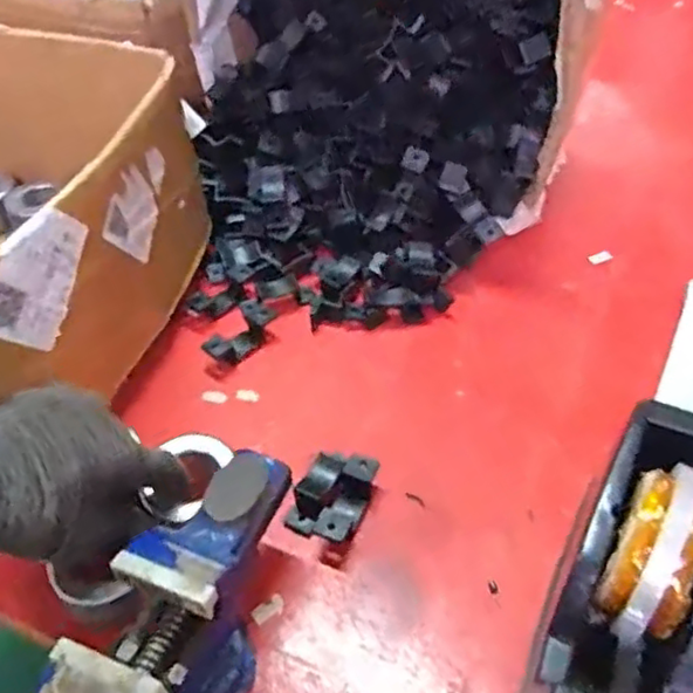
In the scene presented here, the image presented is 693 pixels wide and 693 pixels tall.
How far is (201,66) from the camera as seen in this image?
0.691 m

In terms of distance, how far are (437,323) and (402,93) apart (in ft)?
0.699

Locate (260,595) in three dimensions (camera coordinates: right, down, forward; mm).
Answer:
(-51, 148, 436)

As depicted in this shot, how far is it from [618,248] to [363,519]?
36.8cm

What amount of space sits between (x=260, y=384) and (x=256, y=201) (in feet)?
0.566

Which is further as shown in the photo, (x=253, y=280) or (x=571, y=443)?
(x=253, y=280)

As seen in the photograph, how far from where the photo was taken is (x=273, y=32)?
0.688 metres

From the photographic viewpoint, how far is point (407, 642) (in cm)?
43.0

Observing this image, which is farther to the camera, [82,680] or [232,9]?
[232,9]

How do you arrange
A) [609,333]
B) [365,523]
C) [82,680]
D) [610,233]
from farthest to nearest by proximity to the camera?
[610,233], [609,333], [365,523], [82,680]

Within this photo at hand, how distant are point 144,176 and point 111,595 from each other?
0.278 m

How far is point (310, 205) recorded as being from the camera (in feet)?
2.102

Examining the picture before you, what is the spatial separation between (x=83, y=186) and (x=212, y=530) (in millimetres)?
223

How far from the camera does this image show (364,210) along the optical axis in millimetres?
628

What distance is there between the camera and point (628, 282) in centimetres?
64.6

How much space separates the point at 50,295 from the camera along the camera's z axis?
1.421 ft

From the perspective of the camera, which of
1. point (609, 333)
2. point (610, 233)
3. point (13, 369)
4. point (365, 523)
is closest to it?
point (13, 369)

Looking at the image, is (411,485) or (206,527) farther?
(411,485)

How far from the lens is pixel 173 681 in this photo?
14.05 inches

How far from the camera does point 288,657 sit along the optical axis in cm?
41.3

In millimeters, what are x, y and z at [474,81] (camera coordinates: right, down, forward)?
(110, -228, 630)

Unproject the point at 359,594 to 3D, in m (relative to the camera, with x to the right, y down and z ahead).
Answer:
(0.008, 0.151, 0.445)

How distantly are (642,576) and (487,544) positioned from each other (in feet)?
0.514
